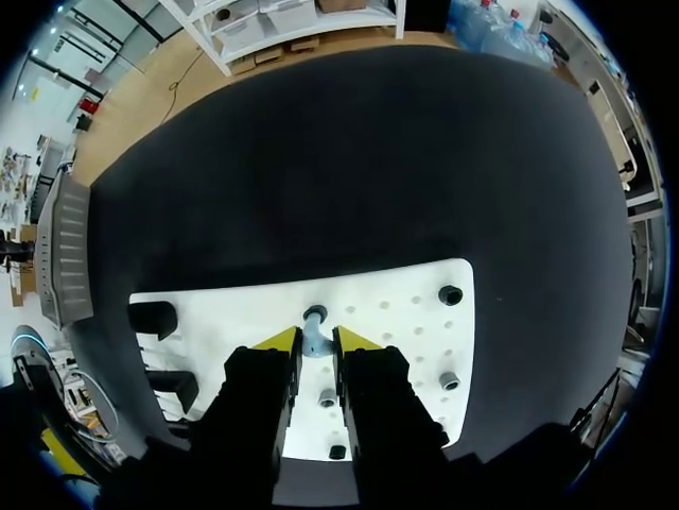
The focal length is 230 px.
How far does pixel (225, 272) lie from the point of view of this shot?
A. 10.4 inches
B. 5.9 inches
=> B
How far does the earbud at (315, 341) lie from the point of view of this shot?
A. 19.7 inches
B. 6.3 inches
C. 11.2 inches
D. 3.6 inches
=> D
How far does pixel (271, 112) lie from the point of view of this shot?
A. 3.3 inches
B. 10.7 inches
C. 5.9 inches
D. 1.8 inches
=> C
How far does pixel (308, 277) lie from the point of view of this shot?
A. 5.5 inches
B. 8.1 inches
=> A
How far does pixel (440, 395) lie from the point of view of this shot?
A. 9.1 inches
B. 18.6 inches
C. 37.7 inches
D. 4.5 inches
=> D
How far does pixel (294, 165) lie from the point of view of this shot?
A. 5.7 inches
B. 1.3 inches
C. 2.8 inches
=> A
